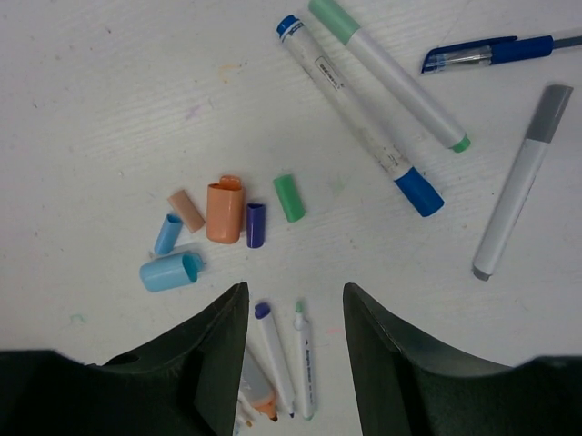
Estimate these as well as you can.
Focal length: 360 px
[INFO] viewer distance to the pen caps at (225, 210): 237 millimeters
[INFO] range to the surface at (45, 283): 307 millimeters
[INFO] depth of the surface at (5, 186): 279 millimeters
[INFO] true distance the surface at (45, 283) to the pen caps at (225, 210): 195 millimeters
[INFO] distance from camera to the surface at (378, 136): 209 millimeters
